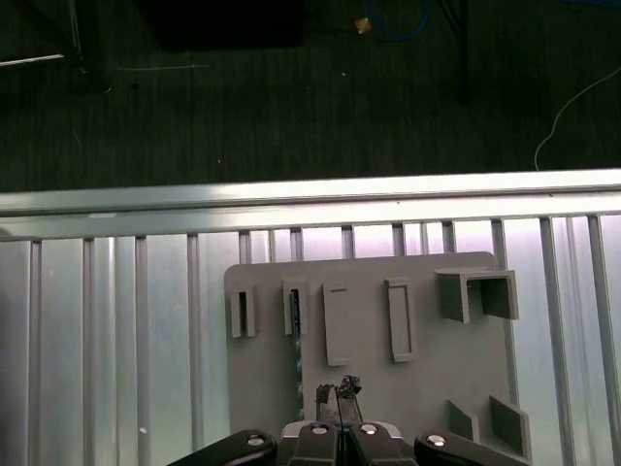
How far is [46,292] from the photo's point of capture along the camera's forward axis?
28.8cm

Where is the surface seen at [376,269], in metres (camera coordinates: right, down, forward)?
(0.051, 0.023, 0.291)

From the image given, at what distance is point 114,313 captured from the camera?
289mm

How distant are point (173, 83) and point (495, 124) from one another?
3.264ft

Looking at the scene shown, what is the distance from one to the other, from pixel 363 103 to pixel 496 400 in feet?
3.42

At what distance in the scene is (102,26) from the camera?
115.9cm

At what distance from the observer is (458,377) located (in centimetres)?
28.6

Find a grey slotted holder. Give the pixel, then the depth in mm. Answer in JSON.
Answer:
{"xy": [427, 369], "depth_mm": 285}

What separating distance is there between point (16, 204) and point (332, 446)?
1.015 feet

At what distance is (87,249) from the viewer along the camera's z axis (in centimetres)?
29.5

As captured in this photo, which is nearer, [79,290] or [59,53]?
[79,290]

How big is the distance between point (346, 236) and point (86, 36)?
126.2 centimetres

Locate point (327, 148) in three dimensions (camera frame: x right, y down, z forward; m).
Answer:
(0.055, -0.270, 1.152)

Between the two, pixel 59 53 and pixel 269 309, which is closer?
pixel 269 309

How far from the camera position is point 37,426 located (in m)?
0.28

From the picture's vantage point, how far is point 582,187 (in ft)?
1.01

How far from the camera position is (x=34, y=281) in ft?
0.95

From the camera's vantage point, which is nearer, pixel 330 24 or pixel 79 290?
pixel 79 290
